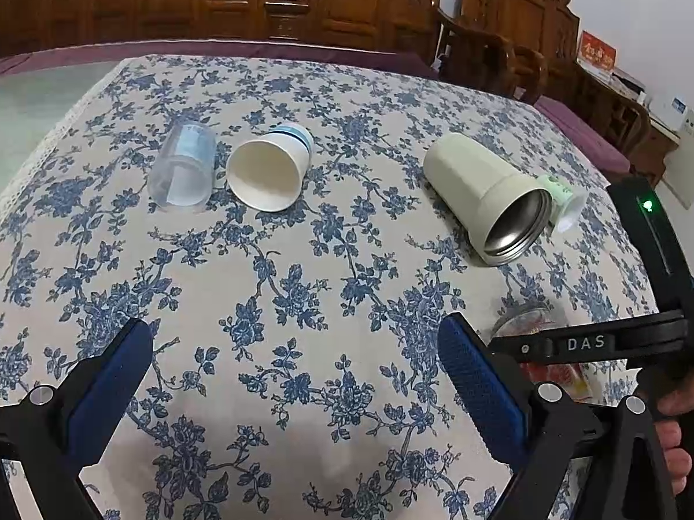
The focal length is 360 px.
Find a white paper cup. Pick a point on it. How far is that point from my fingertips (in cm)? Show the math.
Where the fingertips would meet: at (295, 311), depth ~ 13.1 cm
White paper cup: at (268, 173), depth ~ 31.6 cm
Forward = object depth - fingertip depth = 31.6 - 13.1 = 18.5 cm
Right of the fingertips ~ -2.5 cm
Down from the fingertips ~ -7.5 cm
Distance = sqrt(forward**2 + right**2 + down**2) = sqrt(18.5**2 + (-2.5)**2 + (-7.5)**2) = 20.1 cm
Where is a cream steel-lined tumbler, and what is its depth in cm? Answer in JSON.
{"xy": [488, 196], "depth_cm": 27.9}
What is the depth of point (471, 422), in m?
0.20
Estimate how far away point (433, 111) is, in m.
0.58
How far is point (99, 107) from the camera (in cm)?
46.4
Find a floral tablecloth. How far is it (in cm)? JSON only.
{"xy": [297, 289], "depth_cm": 27.1}
